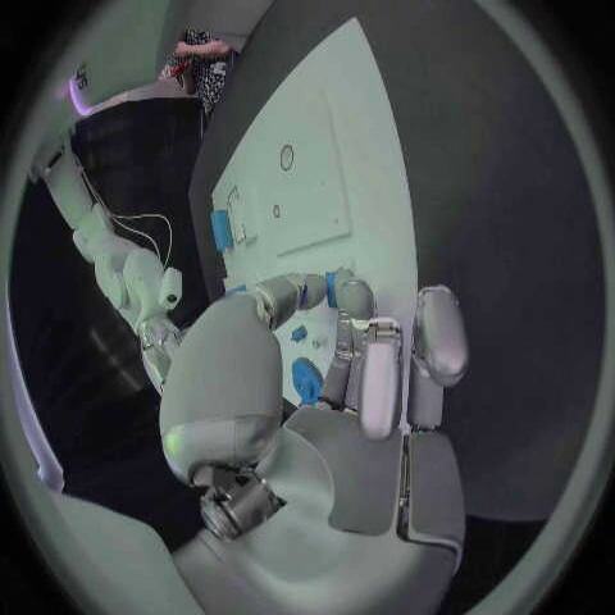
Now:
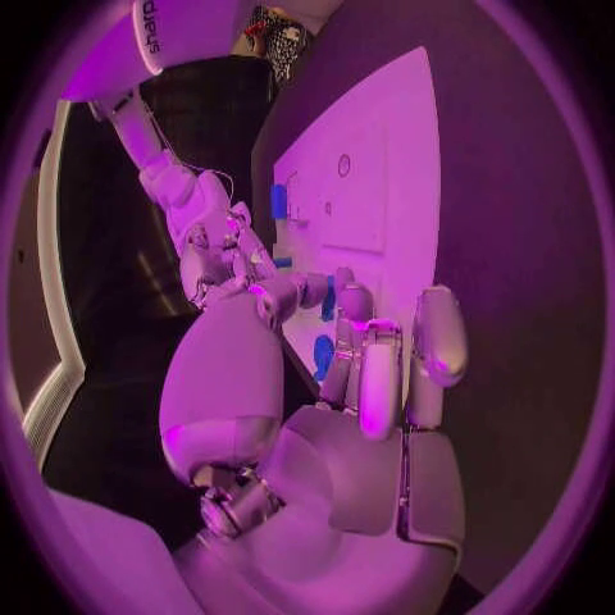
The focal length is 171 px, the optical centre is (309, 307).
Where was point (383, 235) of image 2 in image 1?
[346, 213]
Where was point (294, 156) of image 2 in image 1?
[231, 174]
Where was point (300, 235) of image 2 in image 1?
[250, 254]
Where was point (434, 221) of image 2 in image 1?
[402, 175]
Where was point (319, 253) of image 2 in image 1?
[275, 265]
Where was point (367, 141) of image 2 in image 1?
[309, 122]
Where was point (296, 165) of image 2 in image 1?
[235, 182]
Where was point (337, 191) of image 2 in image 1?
[284, 188]
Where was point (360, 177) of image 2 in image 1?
[308, 162]
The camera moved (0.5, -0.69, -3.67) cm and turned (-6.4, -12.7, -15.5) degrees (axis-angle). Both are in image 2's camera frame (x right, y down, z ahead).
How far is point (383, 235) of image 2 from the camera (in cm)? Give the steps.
In image 1: (346, 213)
Lens distortion: too large to triangulate
Depth by eye ≈ 15.4 cm
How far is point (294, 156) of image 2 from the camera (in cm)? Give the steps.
In image 1: (231, 174)
Lens distortion: too large to triangulate
Depth by eye ≈ 28.6 cm
